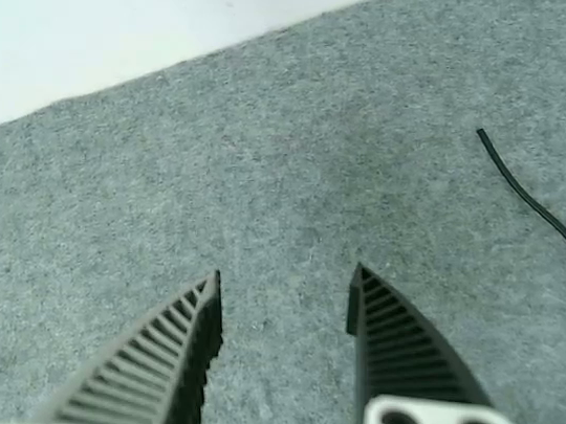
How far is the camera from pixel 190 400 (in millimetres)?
92

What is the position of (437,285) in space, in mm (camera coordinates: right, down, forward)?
(100, 48, 312)

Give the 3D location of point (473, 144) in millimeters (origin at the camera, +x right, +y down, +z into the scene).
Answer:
(136, -48, 342)

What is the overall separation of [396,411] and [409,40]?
0.352m

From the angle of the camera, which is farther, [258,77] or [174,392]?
[258,77]

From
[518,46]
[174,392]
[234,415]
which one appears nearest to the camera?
[174,392]

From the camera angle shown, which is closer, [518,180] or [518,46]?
[518,180]

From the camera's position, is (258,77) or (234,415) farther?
(258,77)

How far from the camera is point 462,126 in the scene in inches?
13.70

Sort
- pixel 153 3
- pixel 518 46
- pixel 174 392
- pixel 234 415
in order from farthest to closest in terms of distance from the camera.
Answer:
pixel 518 46, pixel 153 3, pixel 234 415, pixel 174 392

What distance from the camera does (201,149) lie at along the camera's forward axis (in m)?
0.359

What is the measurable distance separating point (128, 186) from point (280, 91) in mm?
138

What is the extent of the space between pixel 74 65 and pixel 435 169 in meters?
0.279

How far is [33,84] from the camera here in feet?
1.170

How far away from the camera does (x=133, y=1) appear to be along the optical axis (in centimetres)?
32.1

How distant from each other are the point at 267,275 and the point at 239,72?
0.168 m

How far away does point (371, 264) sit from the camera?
32.0 centimetres

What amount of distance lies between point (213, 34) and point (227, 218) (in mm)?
151

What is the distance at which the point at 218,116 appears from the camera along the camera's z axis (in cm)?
36.7

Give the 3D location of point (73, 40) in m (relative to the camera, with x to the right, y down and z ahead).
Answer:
(-0.150, -0.123, 0.334)

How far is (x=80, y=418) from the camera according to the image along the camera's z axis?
0.076m

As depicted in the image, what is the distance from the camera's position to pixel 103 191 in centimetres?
35.3

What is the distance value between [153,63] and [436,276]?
0.270m
